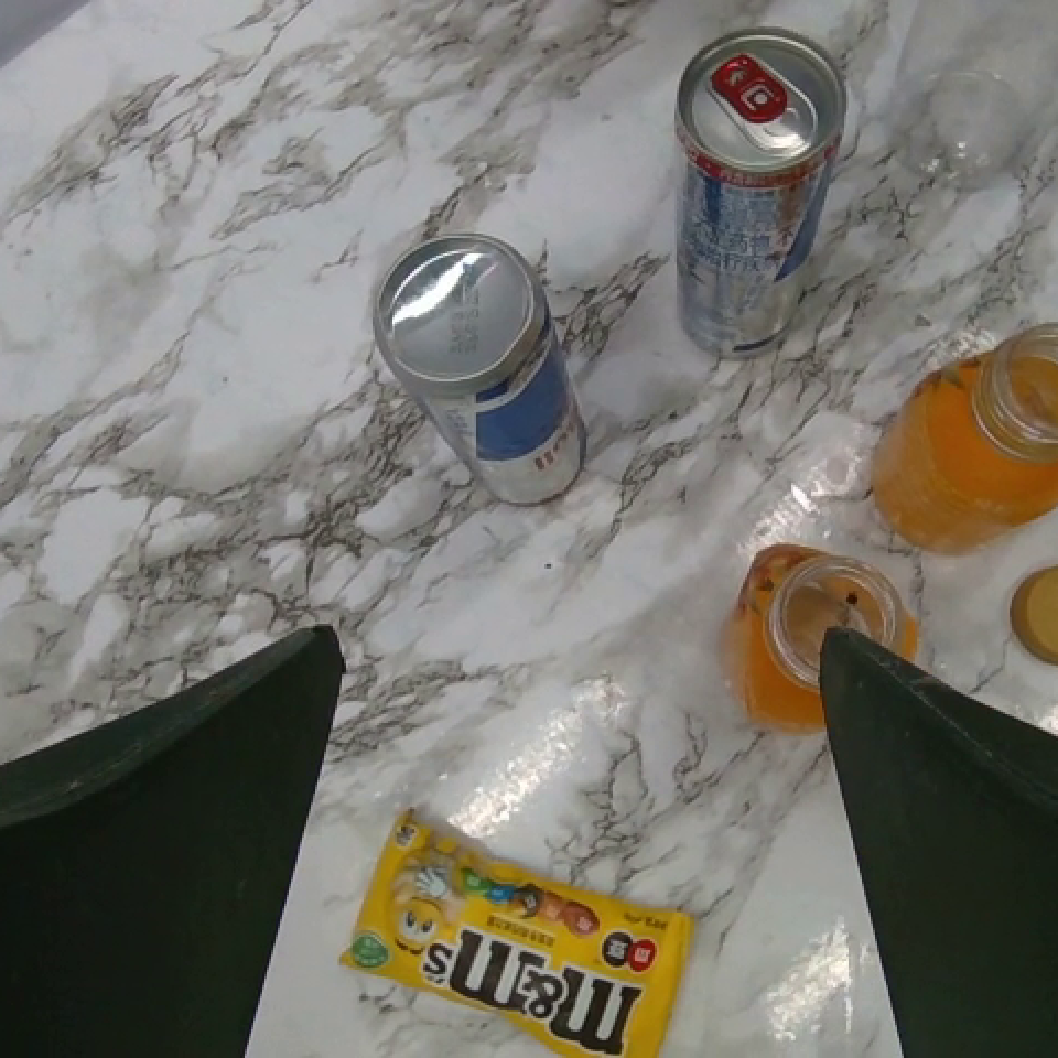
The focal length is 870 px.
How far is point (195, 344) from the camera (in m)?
0.408
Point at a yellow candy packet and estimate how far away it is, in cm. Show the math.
Position in the image: (574, 964)
Edges: (369, 889), (673, 1002)
Apparent size = sqrt((673 - 369)^2 + (1002 - 889)^2) = 324 px
True size ≈ 12.2 cm
Depth = focal length * true size / apparent size = 870 * 12.2 / 324 = 32.8 cm
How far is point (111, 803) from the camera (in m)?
0.083
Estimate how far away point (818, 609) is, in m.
0.252
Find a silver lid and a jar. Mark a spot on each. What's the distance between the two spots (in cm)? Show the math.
Silver lid: at (761, 104), depth ≈ 26.1 cm
Jar: at (990, 446), depth ≈ 27.0 cm
Difference in the image plane ≈ 12.6 cm
Depth difference = 27.0 - 26.1 = 0.9 cm
Straight-line distance = sqrt(difference in the image plane^2 + depth difference^2) = sqrt(12.6^2 + 0.9^2) = 12.6 cm
